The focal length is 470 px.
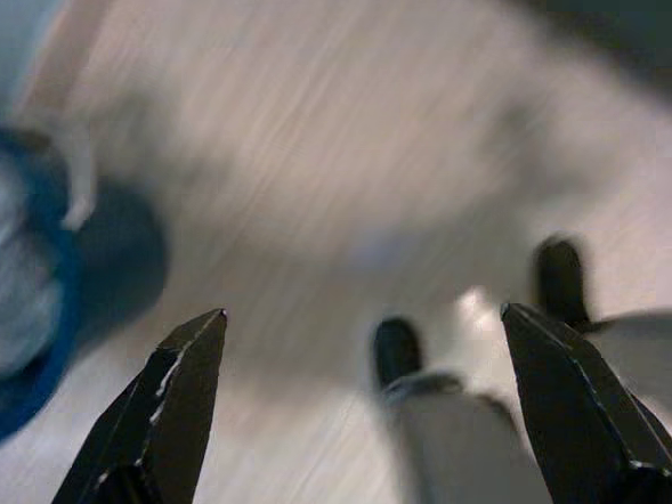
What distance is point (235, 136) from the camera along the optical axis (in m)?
0.65

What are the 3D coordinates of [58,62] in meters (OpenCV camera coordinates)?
(-0.369, -0.253, 0.603)

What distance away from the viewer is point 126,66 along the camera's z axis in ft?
2.18

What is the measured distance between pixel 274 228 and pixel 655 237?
501mm

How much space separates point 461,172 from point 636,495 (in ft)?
1.90

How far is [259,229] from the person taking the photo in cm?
65.0

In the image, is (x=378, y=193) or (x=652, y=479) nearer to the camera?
(x=652, y=479)

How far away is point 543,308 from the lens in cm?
61.0

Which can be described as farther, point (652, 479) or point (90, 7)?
point (90, 7)

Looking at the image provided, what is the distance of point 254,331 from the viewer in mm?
662

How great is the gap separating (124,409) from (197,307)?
0.62 meters

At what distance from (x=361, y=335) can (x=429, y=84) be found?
35.2 cm

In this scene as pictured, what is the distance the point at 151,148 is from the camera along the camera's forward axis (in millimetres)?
662

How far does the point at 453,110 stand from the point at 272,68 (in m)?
0.25

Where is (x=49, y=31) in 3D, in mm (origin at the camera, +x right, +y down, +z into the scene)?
(-361, -279, 571)

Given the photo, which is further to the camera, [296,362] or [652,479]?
[296,362]

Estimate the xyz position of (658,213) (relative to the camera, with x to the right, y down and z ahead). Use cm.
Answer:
(41.5, -4.9, 59.3)

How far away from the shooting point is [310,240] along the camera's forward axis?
642mm

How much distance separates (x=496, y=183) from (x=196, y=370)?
58.2 cm

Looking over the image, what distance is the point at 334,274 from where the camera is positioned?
2.103ft

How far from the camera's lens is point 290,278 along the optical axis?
0.65m
